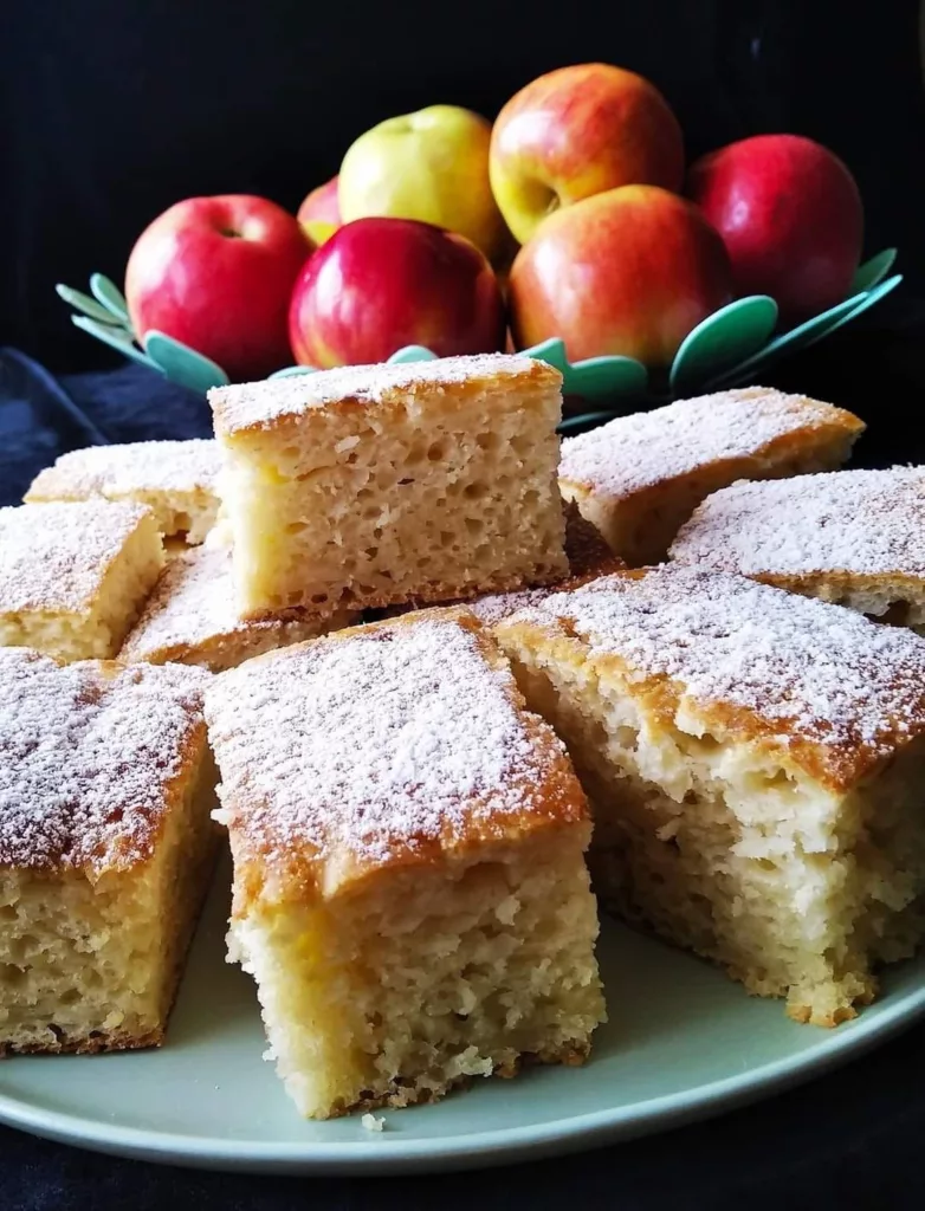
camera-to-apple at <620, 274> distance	556mm
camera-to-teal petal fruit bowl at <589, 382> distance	546mm
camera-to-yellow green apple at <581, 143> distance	593mm
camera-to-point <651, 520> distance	501mm
